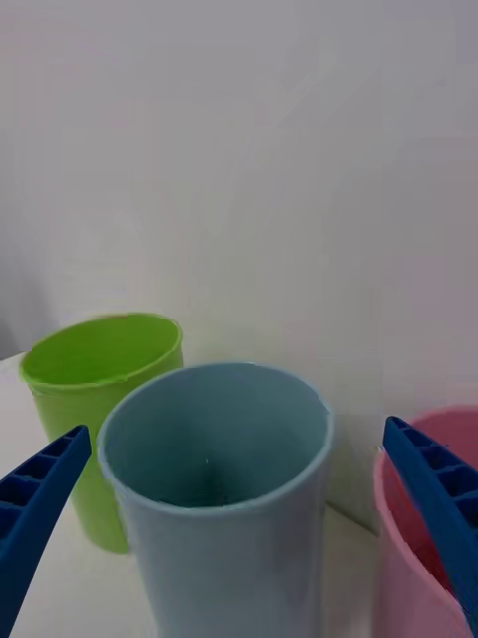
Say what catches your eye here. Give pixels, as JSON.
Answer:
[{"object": "pink bin", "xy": [418, 557]}, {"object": "light blue bin", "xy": [223, 498]}]

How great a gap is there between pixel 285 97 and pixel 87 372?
0.364 m

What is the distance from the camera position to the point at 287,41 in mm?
307

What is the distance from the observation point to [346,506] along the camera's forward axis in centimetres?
45.5

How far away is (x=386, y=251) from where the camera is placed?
31.3cm

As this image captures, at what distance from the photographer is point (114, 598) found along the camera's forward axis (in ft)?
1.274

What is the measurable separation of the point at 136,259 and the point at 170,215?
0.126m

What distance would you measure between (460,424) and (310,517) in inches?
4.84

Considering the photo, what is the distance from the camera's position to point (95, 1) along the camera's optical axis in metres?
0.452

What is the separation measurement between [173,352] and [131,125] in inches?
11.95

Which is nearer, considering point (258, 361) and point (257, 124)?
point (257, 124)

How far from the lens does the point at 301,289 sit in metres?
0.390

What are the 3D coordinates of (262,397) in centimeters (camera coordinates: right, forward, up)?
(2.4, 34.3, -6.6)

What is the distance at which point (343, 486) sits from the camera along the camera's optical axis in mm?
449

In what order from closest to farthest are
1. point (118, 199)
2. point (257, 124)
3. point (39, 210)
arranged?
point (257, 124)
point (118, 199)
point (39, 210)

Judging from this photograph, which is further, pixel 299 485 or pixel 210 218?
pixel 210 218

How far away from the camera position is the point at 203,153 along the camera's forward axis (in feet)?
1.368

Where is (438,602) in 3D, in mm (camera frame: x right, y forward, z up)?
(87, 165, -120)
